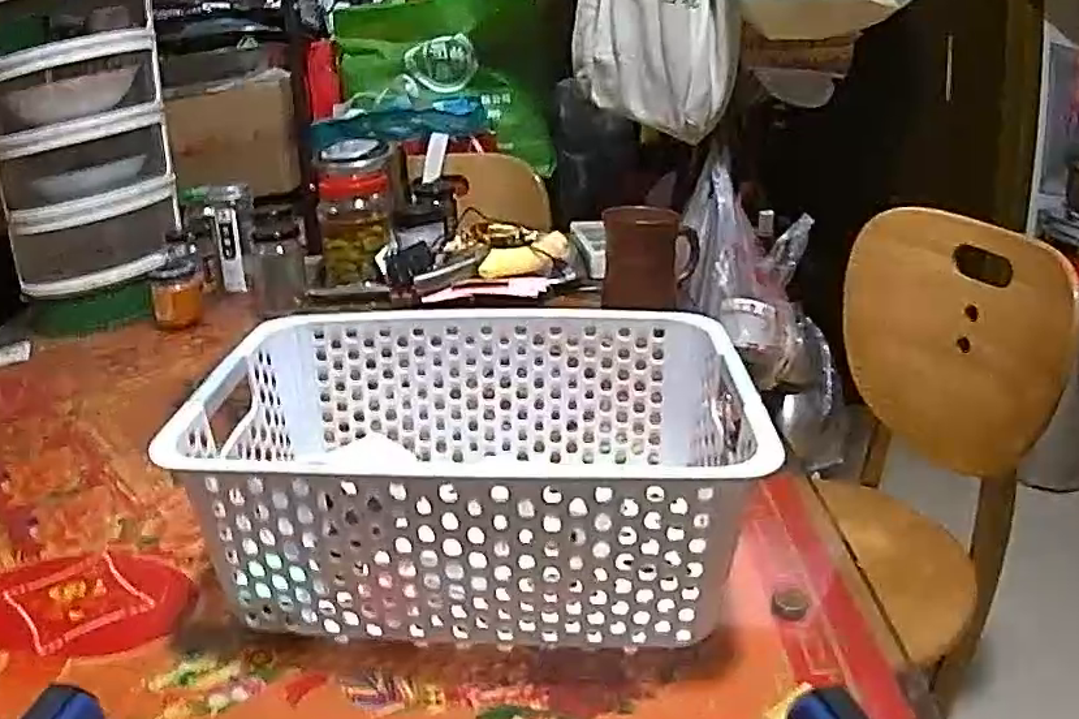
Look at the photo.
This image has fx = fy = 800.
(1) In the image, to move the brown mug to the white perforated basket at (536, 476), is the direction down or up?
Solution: down
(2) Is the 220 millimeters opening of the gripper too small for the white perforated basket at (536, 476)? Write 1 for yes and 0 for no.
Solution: 1
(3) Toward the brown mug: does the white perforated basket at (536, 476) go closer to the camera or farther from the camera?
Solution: farther
